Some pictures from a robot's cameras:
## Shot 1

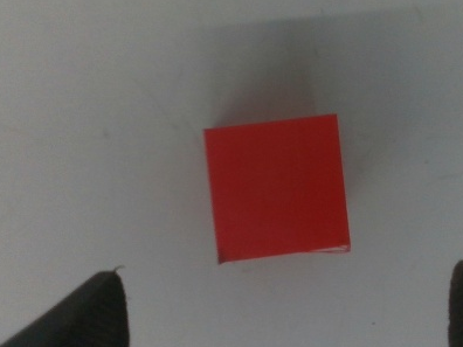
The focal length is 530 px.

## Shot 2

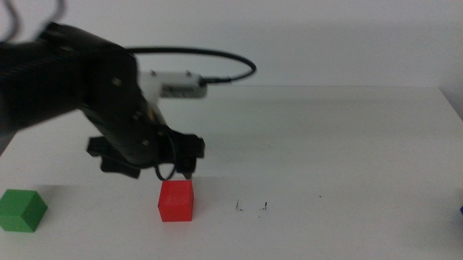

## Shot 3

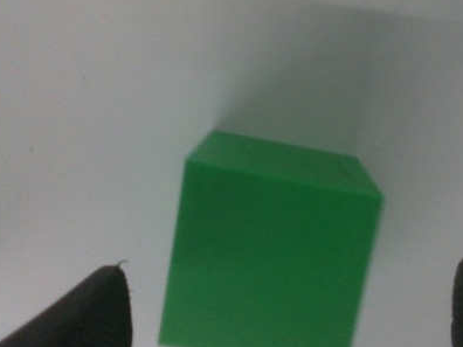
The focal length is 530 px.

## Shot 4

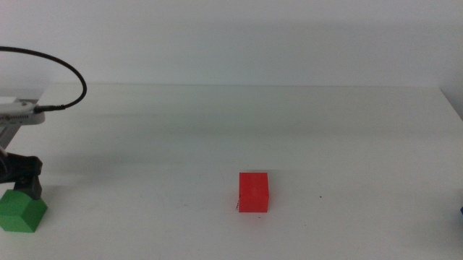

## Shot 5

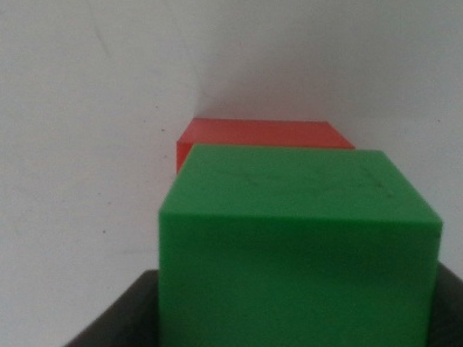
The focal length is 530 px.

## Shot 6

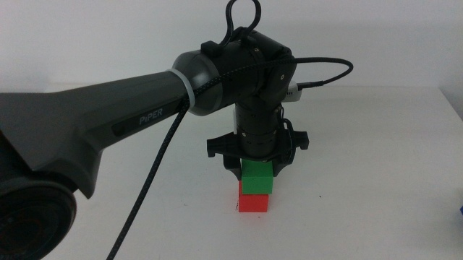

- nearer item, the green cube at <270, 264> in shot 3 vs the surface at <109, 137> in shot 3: the green cube at <270, 264> in shot 3
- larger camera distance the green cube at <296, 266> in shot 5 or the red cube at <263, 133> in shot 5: the red cube
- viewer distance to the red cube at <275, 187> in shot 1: 18.6cm
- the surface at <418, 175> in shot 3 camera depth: 16.8cm
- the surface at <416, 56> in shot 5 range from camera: 18.4cm
